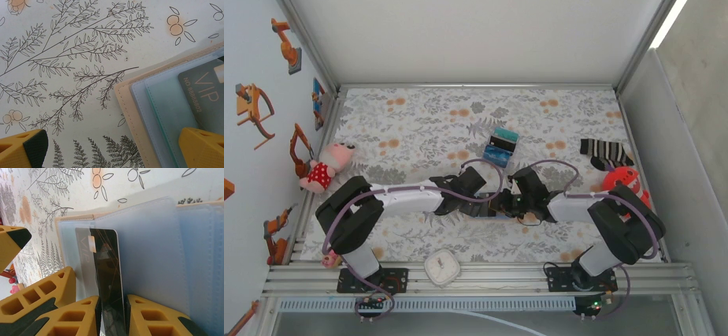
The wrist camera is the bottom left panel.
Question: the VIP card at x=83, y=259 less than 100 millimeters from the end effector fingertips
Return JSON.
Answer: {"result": true}

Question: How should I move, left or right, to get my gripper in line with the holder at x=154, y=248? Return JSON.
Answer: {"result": "right"}

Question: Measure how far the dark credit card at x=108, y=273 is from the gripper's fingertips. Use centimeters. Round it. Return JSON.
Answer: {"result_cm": 2}

